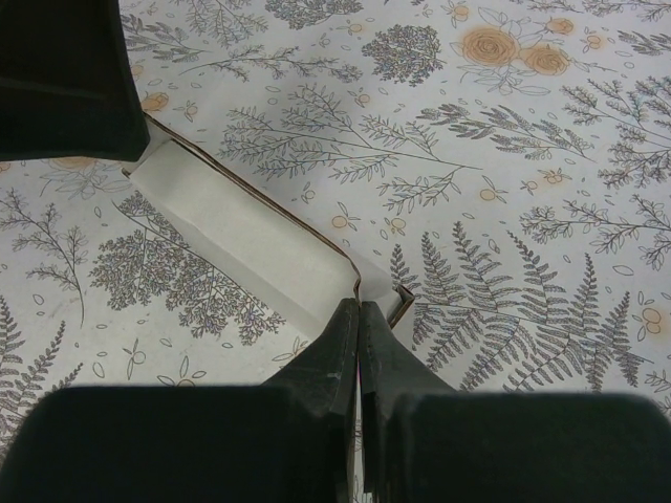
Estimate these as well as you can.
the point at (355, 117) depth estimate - 299mm
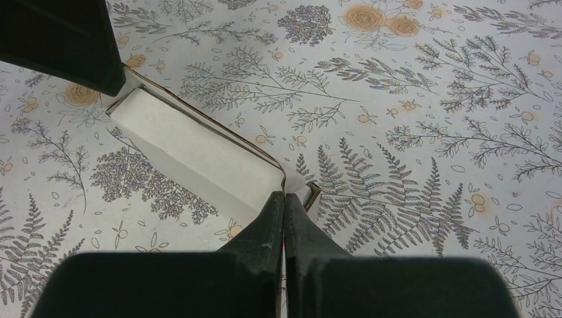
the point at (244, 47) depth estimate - 320mm
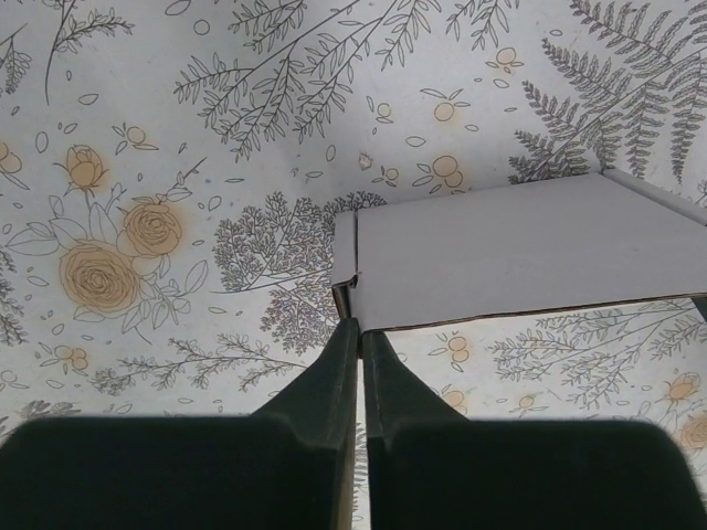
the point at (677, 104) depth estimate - 206mm
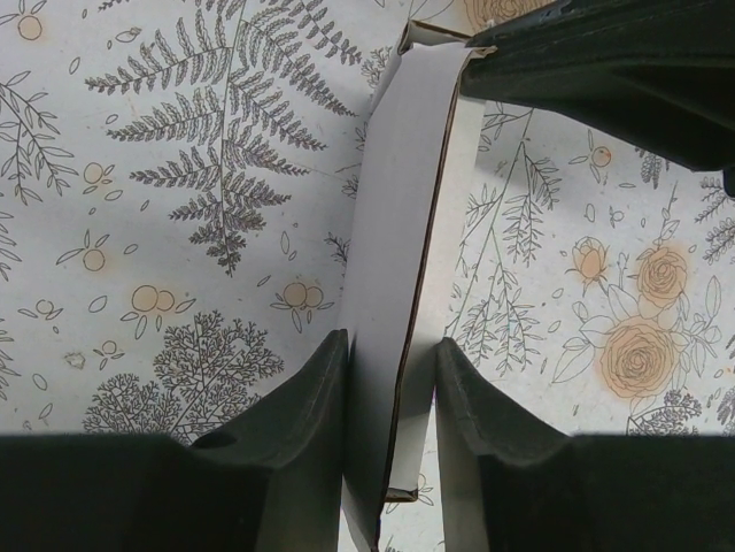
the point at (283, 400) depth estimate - 94mm
